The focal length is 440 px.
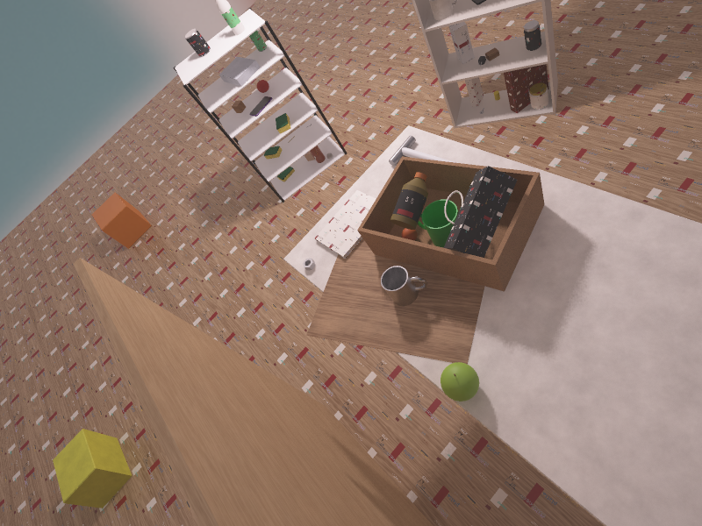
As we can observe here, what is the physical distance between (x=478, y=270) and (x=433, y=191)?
14.24 inches

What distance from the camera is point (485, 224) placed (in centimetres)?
99.8

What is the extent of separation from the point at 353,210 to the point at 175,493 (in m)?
1.619

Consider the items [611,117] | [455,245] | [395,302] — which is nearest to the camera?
[455,245]

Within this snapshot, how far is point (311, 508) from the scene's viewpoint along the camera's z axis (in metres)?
0.817

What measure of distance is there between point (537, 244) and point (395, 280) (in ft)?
1.161

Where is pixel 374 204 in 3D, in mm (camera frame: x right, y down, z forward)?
(63, -157, 1197)

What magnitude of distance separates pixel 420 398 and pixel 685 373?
110.2 centimetres

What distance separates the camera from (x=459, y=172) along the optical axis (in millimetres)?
1160

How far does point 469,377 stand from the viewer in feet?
2.955

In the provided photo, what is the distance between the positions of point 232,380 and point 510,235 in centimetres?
76.6

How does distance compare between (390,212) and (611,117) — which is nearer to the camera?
(390,212)

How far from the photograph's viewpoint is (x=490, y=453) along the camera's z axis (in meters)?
1.587

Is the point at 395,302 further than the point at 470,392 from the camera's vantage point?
Yes

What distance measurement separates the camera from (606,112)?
84.74 inches

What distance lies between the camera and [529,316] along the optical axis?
3.222ft

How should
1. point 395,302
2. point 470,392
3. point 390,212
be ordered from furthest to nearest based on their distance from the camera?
point 390,212
point 395,302
point 470,392

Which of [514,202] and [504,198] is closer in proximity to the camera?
[504,198]

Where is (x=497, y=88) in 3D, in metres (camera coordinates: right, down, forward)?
(0.848, -1.010, 2.568)

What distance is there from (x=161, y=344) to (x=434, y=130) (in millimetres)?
2109

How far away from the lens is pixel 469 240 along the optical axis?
0.995 metres

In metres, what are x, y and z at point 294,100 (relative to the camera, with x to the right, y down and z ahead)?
(-0.348, -1.002, 2.737)

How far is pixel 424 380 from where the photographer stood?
72.12 inches
